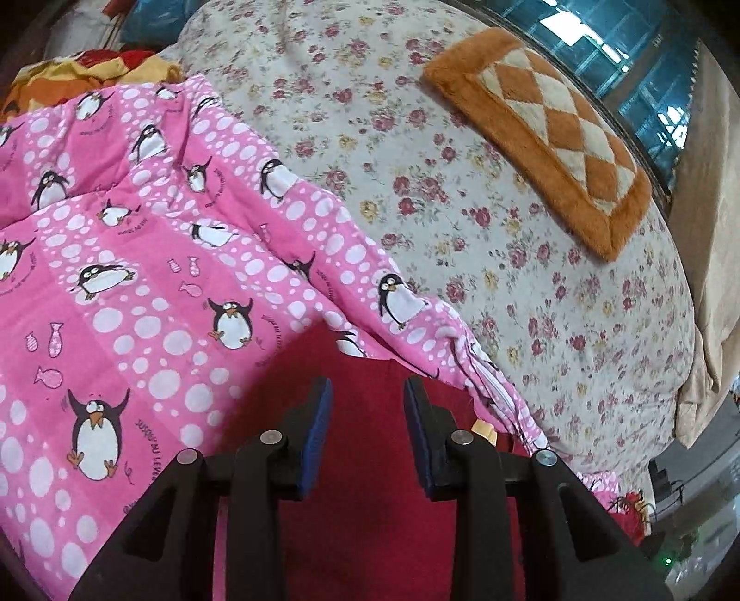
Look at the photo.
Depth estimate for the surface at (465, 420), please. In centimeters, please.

approximately 29 centimeters

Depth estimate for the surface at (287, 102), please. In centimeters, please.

approximately 31 centimeters

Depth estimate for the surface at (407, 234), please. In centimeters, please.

approximately 32 centimeters

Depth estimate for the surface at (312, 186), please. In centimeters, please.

approximately 28 centimeters

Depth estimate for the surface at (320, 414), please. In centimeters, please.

approximately 10 centimeters

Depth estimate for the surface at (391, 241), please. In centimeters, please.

approximately 31 centimeters

